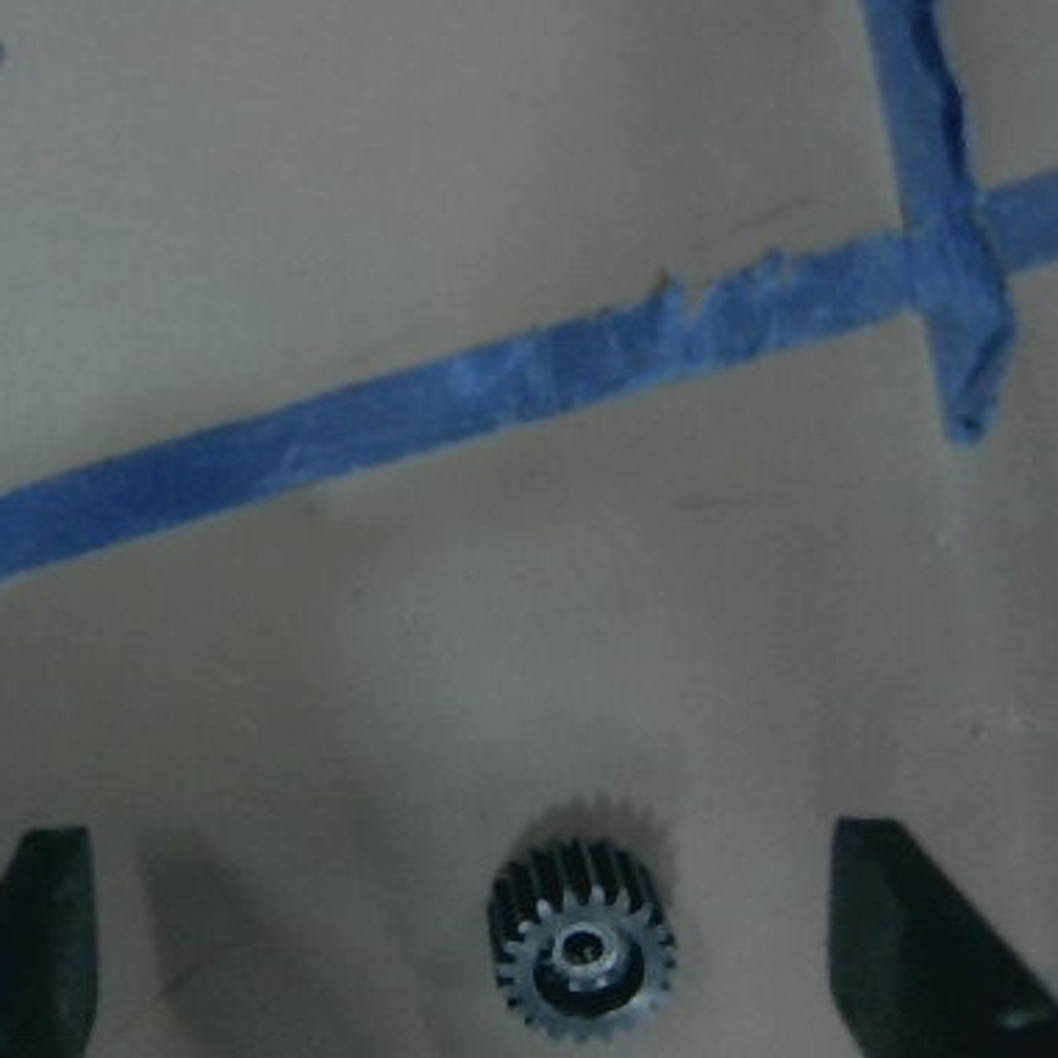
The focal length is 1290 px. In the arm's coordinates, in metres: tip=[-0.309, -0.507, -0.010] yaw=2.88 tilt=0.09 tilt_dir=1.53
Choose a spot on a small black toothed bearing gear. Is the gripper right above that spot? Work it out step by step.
Small black toothed bearing gear: pixel (578, 931)
Going straight down, the gripper lands at: (454, 857)
Offset right in the image ~ 0.015 m
Offset up in the image ~ -0.007 m
Image right, in the arm's axes = (cos(yaw), sin(yaw)) = (cos(2.88), sin(2.88)) = (-0.966, 0.259)
Image up, in the arm's axes = (-sin(yaw), cos(yaw)) = (-0.259, -0.966)
Move = offset right * image right + offset up * image up = 0.015 * (-0.966, 0.259) + (-0.007) * (-0.259, -0.966) = (-0.013, 0.011) m
Target = tip + move = (-0.309, -0.507) + (-0.013, 0.011) = (-0.322, -0.496) m
Length of the move = sqrt((-0.013)**2 + 0.011**2) = 0.017 m
Lined up (within 0.02 m)? 0.017 < 0.02, so yes
